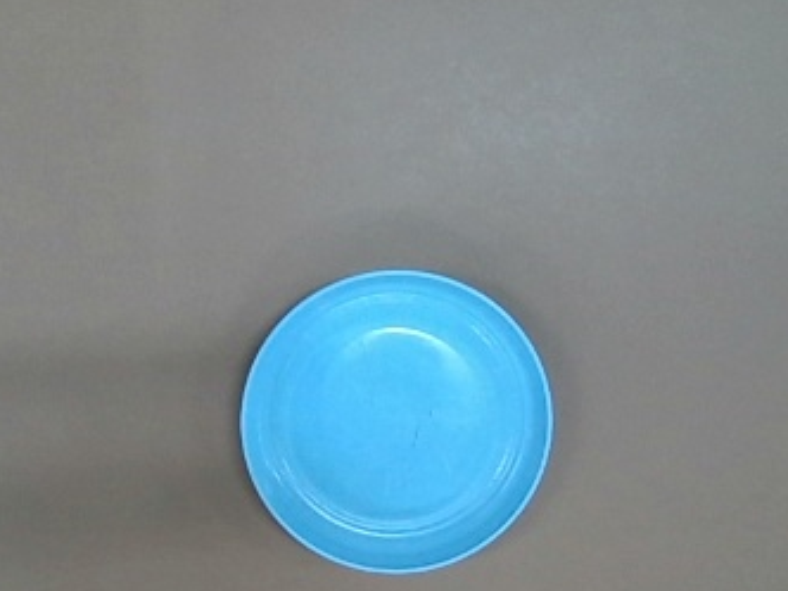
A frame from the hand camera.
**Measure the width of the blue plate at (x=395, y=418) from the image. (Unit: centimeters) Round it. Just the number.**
20

